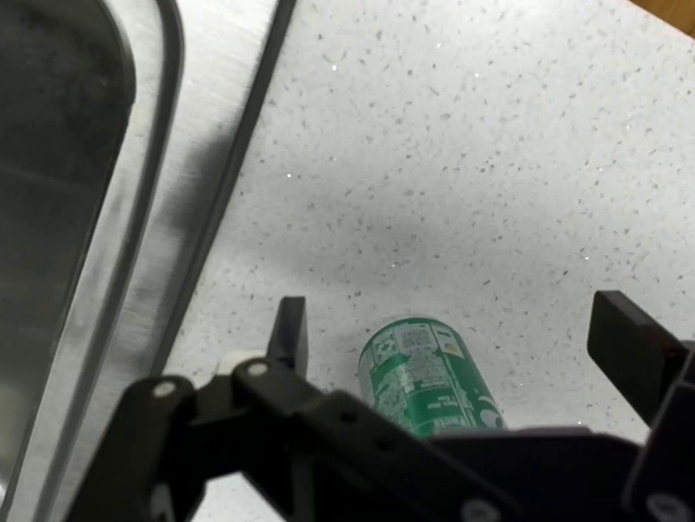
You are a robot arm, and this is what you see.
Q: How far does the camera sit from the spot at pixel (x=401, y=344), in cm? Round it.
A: 24 cm or so.
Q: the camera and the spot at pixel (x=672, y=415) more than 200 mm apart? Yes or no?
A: No.
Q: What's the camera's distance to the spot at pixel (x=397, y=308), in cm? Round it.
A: The depth is 26 cm.
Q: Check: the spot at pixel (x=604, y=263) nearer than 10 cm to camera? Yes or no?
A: No.
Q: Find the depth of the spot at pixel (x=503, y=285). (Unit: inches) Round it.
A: Somewhere near 10 in.
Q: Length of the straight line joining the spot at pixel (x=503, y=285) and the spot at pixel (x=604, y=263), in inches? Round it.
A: Around 2 in.
